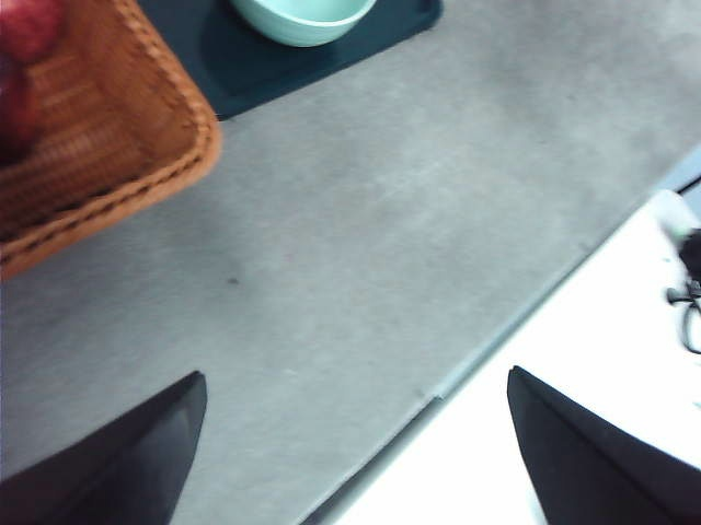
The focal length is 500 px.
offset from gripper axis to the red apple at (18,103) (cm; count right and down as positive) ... [-18, -6]
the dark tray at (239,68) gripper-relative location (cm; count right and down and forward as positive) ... [-9, -8, +30]
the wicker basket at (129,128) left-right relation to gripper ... left
